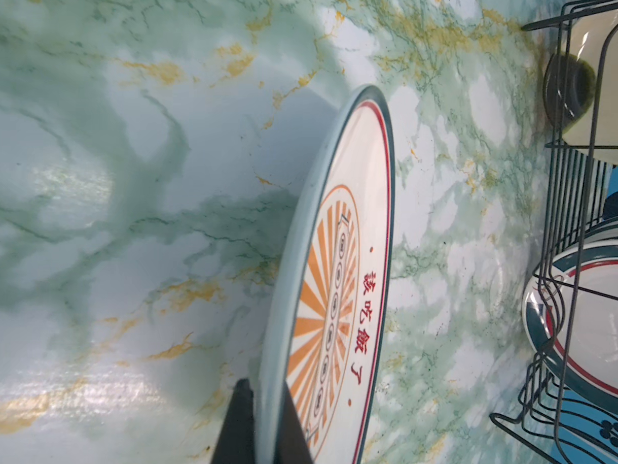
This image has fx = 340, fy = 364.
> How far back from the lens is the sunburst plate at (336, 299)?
16.5 cm from the camera.
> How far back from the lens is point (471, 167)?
30.9 cm from the camera.
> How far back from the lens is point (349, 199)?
15.8 cm from the camera.
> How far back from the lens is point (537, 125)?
40.7 cm from the camera.
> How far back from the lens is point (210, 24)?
12.4 cm from the camera.
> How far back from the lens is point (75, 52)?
9.4 cm from the camera.
